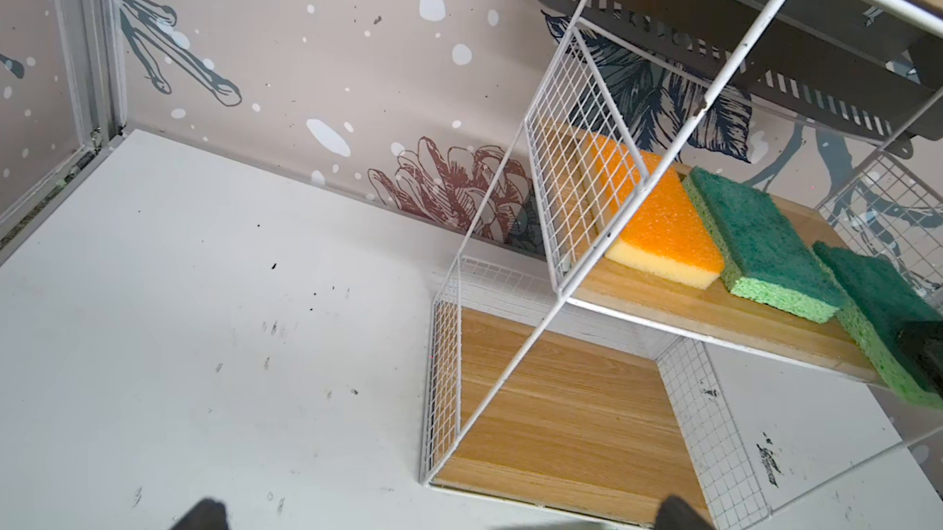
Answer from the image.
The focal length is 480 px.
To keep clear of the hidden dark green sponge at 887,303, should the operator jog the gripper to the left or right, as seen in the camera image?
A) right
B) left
B) left
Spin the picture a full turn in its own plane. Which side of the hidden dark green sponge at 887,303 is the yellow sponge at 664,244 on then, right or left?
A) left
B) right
A) left
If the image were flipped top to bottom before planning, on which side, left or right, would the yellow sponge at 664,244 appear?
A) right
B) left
A) right
